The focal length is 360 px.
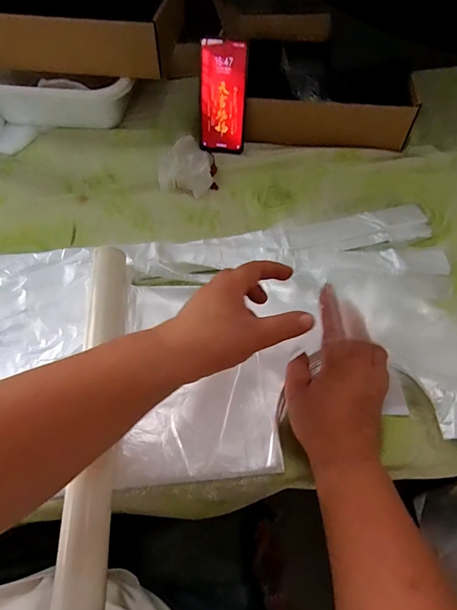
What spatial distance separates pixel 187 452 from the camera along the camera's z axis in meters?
0.351

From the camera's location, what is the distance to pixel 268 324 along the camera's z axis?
304mm

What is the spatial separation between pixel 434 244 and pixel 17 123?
751 mm

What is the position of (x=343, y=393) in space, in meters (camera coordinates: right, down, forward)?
(0.106, 0.082, 0.332)

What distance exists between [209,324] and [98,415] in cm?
10.4

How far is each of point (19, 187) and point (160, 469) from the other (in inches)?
20.08

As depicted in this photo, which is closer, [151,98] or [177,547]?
[177,547]

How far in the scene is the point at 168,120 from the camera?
0.712m

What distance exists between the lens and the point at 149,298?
458 mm

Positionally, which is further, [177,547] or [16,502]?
[177,547]

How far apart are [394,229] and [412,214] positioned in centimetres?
4.5

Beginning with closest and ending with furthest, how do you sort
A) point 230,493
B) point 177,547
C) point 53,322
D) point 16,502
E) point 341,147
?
point 16,502 → point 230,493 → point 177,547 → point 53,322 → point 341,147

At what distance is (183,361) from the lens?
27.8cm

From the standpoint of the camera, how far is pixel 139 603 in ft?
1.110

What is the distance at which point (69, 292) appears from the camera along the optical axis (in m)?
0.467

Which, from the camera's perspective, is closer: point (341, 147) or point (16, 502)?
point (16, 502)

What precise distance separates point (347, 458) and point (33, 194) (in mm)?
587

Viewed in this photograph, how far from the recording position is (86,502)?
0.306 m

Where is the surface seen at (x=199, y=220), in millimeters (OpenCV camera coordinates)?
(-46, -131, 563)

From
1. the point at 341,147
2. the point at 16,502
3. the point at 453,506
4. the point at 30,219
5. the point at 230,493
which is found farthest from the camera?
the point at 453,506

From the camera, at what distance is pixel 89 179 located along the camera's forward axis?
1.974 feet

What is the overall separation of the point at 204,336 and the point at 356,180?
44.4 cm

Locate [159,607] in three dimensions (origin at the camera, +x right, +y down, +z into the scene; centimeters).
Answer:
(-6.7, 29.3, 35.0)
